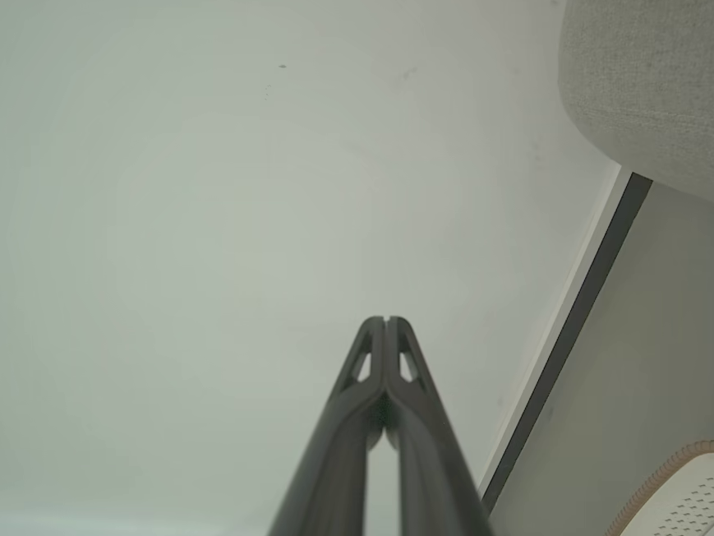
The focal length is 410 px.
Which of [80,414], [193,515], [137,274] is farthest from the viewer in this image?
[193,515]

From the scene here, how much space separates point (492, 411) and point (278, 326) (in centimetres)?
47.5

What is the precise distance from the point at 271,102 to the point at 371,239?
0.786 feet

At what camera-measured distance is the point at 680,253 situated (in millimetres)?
537

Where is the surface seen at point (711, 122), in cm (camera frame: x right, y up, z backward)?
(17.9, 7.4, -18.8)

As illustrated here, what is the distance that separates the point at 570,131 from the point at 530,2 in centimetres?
17.9

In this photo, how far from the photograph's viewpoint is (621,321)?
63.1 centimetres

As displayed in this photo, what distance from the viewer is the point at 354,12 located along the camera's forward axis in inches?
20.94

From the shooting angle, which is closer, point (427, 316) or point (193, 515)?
point (427, 316)

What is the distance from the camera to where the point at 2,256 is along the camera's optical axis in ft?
2.180

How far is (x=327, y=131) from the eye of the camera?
1.932ft

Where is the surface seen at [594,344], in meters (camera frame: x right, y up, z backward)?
(0.434, -0.138, -0.688)

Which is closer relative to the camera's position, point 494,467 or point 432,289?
point 432,289

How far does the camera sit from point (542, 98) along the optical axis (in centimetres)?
56.9

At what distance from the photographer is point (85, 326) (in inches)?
28.21

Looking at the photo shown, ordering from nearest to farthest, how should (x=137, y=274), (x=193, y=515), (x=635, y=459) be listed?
(x=635, y=459) → (x=137, y=274) → (x=193, y=515)

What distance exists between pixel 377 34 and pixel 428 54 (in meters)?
0.071

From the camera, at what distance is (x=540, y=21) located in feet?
1.742

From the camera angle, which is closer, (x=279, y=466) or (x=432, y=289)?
(x=432, y=289)

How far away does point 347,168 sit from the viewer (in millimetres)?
609

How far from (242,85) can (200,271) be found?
11.45 inches

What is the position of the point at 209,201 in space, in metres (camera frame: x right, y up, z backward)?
(-0.220, 0.099, -0.631)

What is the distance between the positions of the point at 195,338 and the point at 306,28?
1.705 ft
